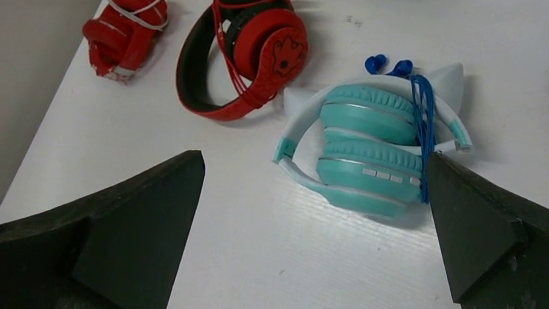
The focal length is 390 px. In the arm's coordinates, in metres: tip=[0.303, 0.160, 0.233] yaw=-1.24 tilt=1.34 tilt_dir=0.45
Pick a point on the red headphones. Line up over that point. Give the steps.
Red headphones: pixel (264, 41)
Where the gripper would land: (442, 235)
Gap right in the image ≈ -0.136 m
Gap up in the image ≈ 0.186 m
Image right, in the arm's axes = (cos(yaw), sin(yaw)) = (cos(-1.24), sin(-1.24)) = (0.325, -0.946)
Image up, in the arm's axes = (-sin(yaw), cos(yaw)) = (0.946, 0.325)
Move = gap right × image right + gap up × image up = -0.136 × (0.325, -0.946) + 0.186 × (0.946, 0.325) = (0.132, 0.189) m
New position = tip + move = (0.303, 0.160) + (0.132, 0.189) = (0.435, 0.349) m
Length of the move = √(0.132² + 0.189²) = 0.231 m
Already lined up (within 0.02 m)? 0.231 ≥ 0.02, so no
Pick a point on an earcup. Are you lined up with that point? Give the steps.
Earcup: pixel (373, 111)
Where the gripper would land: (442, 235)
Gap right in the image ≈ -0.026 m
Gap up in the image ≈ 0.086 m
Image right, in the arm's axes = (cos(yaw), sin(yaw)) = (cos(-1.24), sin(-1.24)) = (0.325, -0.946)
Image up, in the arm's axes = (-sin(yaw), cos(yaw)) = (0.946, 0.325)
Move = gap right × image right + gap up × image up = -0.026 × (0.325, -0.946) + 0.086 × (0.946, 0.325) = (0.073, 0.053) m
New position = tip + move = (0.303, 0.160) + (0.073, 0.053) = (0.376, 0.213) m
Length of the move = √(0.073² + 0.053²) = 0.090 m
Lined up (within 0.02 m)? 0.090 ≥ 0.02, so no
